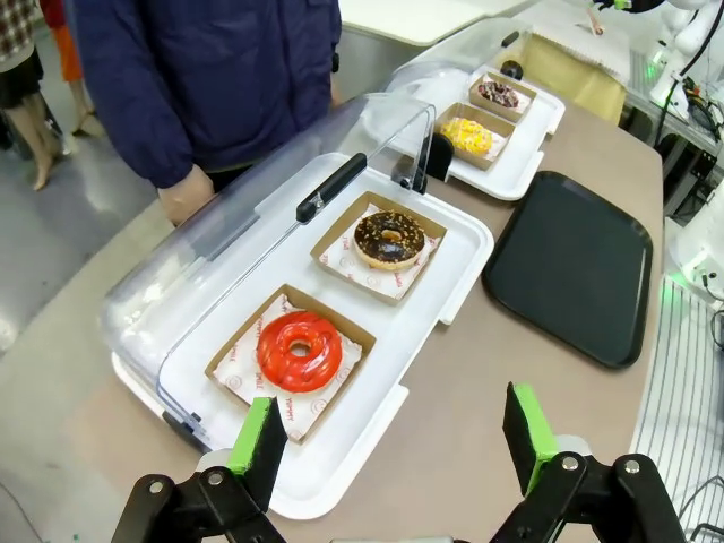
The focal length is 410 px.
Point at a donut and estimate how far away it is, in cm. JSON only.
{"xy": [295, 372], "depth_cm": 40.6}
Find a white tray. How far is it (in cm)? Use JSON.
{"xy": [318, 470], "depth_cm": 38.0}
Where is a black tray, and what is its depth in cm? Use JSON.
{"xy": [569, 266], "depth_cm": 57.9}
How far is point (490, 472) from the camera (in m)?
0.397
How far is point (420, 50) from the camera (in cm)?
106.1
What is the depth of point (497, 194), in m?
0.619
